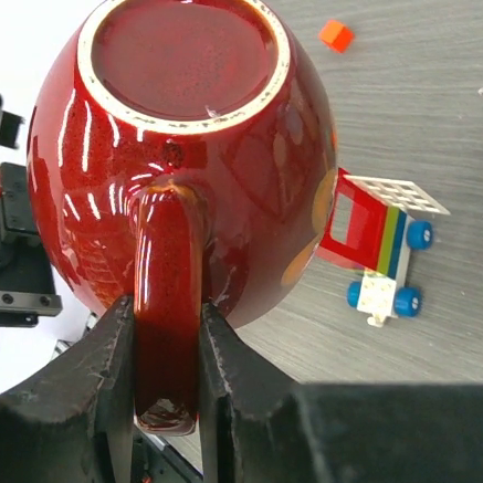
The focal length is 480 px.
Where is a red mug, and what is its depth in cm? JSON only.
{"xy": [184, 178], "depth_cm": 11.7}
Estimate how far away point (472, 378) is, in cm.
39.8
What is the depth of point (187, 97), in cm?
11.8
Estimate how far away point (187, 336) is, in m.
0.11
